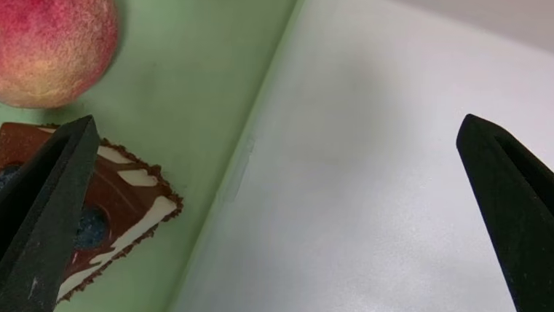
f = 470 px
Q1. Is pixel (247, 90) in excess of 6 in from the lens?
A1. yep

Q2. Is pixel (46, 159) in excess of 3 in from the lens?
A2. yep

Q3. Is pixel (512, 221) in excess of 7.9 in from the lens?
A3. nope

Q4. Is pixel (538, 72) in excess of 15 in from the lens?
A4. nope

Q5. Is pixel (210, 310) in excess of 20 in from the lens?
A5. nope

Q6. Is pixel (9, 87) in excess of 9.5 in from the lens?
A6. nope

